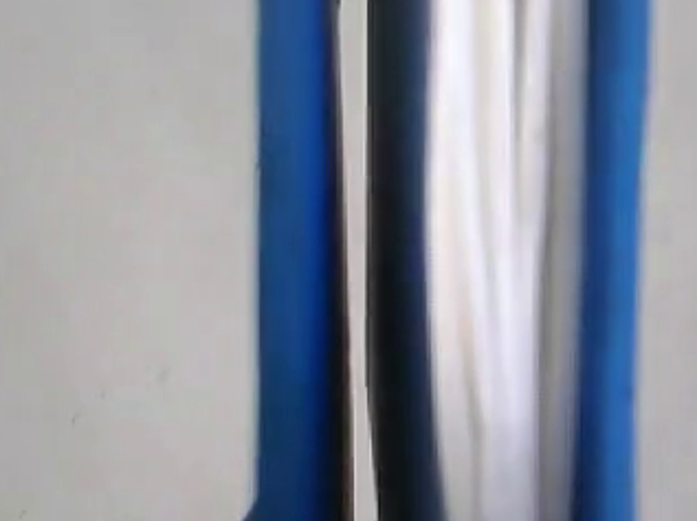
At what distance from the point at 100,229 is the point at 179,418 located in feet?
0.434

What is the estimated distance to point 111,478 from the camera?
433 millimetres

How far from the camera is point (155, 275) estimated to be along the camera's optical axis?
49.0cm

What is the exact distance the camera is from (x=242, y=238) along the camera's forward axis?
476mm

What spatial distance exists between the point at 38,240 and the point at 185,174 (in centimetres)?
8.6

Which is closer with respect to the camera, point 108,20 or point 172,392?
point 172,392

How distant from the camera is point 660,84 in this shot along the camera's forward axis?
15.86 inches

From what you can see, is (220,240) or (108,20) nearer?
(220,240)

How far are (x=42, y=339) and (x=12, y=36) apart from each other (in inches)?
10.03

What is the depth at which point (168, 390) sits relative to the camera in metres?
0.446

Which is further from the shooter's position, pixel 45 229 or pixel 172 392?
pixel 45 229

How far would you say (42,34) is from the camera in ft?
2.172

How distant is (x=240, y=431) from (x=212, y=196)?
0.427 ft

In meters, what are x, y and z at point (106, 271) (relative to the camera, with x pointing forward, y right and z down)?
(0.508, -0.111, 0.005)

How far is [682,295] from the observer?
1.155 feet

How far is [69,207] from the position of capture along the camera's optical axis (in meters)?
0.551

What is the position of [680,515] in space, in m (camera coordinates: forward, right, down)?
(0.315, 0.098, 0.076)

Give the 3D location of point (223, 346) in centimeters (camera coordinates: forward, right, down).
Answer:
(44.5, -5.1, 3.5)

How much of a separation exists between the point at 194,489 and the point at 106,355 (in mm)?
92

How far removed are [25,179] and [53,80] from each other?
0.242ft

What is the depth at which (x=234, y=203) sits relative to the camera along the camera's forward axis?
1.613 ft
